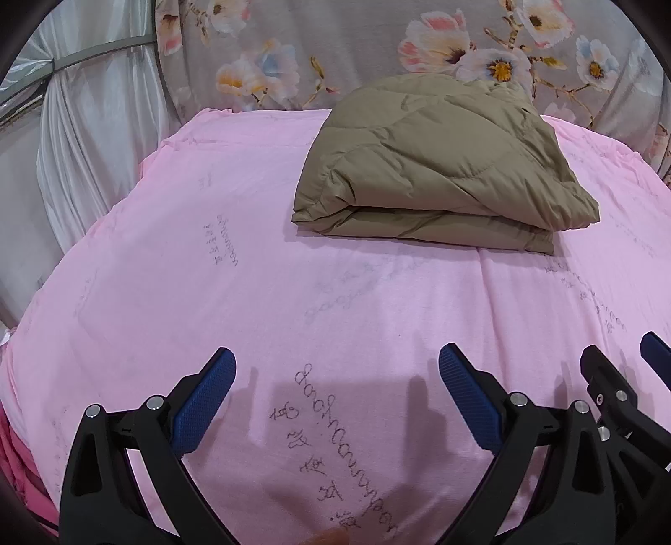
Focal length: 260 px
* **the khaki quilted jacket seen at (x=440, y=167) camera depth (millimetres):** 159
* **the floral grey cloth seen at (x=377, y=55)/the pink sheet seen at (x=209, y=273) closer to camera:** pink sheet
* **point (x=301, y=471) observed depth (millimetres):** 97
* **closest to lens, point (x=227, y=458) or point (x=313, y=340):** point (x=227, y=458)
* **camera-to-point (x=553, y=256) distance (millimetres):** 169
* **point (x=447, y=141) distance from lens (millimetres):** 163
* **distance from camera to point (x=246, y=418) (millimetres):** 120
